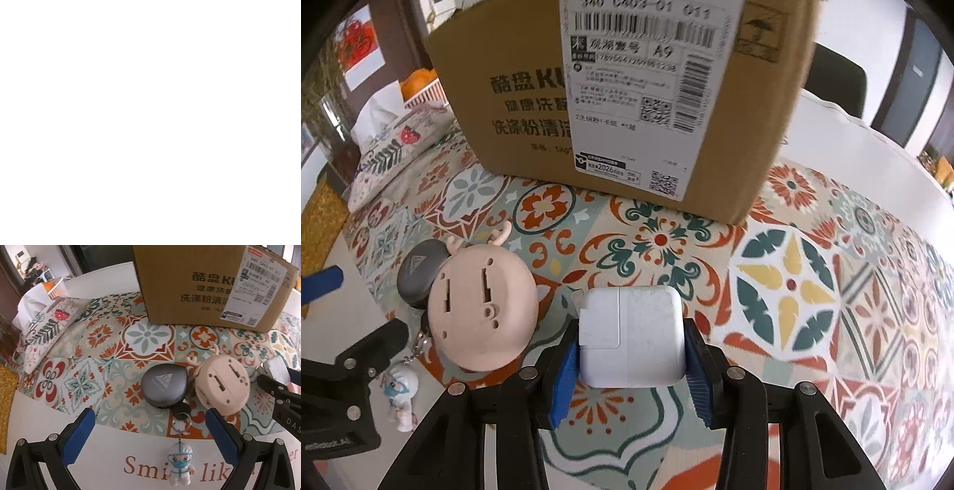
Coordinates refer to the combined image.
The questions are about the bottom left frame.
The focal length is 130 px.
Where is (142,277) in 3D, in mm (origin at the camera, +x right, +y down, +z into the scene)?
(-10, -115, 143)

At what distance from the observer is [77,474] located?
0.129m

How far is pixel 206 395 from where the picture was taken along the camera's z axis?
128 millimetres

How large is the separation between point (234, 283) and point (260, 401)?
0.535 feet

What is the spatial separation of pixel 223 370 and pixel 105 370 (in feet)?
0.537

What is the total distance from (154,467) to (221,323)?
0.763ft

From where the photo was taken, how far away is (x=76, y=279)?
47.9 centimetres

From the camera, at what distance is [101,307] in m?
0.289

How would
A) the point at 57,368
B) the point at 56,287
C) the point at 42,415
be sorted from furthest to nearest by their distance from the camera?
1. the point at 56,287
2. the point at 57,368
3. the point at 42,415

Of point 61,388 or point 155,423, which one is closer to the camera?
point 155,423

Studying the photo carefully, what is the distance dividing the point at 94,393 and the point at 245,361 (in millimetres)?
235

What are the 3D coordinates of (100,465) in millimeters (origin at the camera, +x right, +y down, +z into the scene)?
(-66, 130, 135)

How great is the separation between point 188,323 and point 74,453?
0.224 metres

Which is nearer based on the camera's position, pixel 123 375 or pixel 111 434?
pixel 111 434

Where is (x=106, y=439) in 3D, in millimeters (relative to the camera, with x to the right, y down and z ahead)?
(-57, 94, 152)

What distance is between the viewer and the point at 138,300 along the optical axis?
0.274 m

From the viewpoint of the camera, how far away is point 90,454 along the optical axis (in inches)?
5.65

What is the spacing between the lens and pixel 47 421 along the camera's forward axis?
174 mm

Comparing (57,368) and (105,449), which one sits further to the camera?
(57,368)

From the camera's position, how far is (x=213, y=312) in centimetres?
17.6

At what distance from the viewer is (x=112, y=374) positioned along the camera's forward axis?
195 mm

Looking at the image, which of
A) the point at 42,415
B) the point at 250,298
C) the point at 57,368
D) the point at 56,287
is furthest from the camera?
the point at 56,287

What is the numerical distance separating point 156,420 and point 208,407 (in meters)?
0.064
